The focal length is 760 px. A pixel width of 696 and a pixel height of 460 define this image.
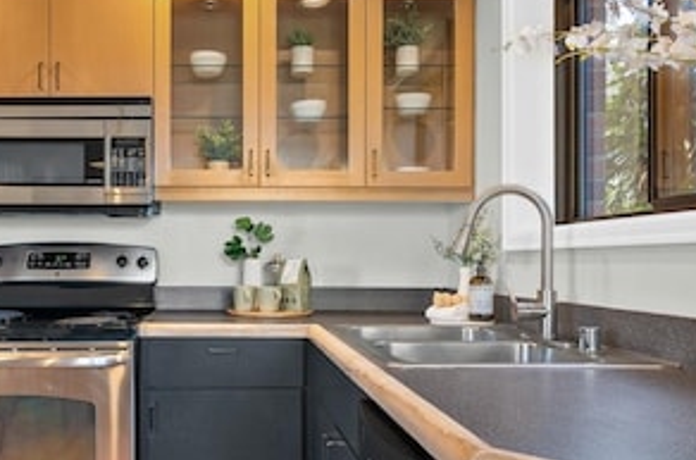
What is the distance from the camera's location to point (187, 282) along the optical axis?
117 inches

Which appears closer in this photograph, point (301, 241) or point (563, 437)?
point (563, 437)

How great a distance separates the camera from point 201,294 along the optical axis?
9.71 ft

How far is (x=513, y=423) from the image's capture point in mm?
988

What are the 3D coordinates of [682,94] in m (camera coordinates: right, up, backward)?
(0.74, 0.31, -1.83)

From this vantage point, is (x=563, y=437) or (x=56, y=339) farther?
(x=56, y=339)

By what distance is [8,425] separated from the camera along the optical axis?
7.28 feet

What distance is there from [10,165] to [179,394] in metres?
1.03

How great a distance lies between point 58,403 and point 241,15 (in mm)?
1500

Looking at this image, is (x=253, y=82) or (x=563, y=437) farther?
(x=253, y=82)

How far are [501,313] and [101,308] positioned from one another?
148cm

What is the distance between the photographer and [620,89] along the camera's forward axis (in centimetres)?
213

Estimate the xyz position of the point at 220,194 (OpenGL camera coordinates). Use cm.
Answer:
(-47, 13, -273)

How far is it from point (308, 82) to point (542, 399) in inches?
73.6

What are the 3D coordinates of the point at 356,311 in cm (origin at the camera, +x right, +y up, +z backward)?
(2, -32, -302)

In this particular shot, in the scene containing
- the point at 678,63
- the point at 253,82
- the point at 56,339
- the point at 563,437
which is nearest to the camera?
the point at 563,437

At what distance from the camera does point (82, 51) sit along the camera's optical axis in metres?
2.64

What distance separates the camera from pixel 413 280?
10.1 ft

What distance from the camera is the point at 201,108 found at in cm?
275

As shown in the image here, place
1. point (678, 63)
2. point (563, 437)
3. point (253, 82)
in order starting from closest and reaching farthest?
point (563, 437) → point (678, 63) → point (253, 82)

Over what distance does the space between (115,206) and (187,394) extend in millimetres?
739

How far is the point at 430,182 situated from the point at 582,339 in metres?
1.13

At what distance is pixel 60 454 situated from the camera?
88.3 inches
